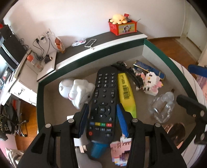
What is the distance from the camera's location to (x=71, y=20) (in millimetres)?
650

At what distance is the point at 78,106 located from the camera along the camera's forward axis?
12.1 centimetres

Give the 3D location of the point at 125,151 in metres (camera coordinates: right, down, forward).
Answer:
(0.034, 0.094, 0.079)

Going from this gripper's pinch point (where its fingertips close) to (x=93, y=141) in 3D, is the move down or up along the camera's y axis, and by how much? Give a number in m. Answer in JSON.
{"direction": "down", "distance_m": 0.050}

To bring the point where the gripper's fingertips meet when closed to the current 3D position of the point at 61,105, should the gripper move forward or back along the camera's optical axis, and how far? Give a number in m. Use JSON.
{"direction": "forward", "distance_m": 0.028}

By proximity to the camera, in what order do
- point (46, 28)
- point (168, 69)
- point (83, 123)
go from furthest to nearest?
1. point (46, 28)
2. point (168, 69)
3. point (83, 123)

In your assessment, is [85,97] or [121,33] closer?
[85,97]

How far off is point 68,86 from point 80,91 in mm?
30

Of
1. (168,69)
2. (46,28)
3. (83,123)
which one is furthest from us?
(46,28)

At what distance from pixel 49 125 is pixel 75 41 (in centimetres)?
107.7

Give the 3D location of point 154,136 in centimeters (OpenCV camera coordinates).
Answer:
(4.9, 4.8, 5.0)

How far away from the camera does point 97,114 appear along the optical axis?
11.8 cm

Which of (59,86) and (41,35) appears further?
(41,35)

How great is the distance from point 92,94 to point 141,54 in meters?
0.17

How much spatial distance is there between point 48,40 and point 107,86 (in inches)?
40.98

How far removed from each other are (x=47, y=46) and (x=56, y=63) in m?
0.31

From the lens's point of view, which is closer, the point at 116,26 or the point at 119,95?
the point at 119,95

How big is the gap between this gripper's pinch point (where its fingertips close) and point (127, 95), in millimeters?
48

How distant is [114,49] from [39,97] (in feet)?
0.62

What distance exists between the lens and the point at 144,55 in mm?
180

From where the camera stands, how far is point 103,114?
116 millimetres

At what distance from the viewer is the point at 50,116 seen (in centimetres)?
13.3

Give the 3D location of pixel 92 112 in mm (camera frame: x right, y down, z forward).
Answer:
(-15, 44, 121)

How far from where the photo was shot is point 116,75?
0.15 metres

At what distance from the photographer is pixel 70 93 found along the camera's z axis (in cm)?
12.0

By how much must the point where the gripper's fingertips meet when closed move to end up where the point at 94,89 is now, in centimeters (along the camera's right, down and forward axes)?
(-1.2, -2.7, 1.4)

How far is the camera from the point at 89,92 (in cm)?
12.9
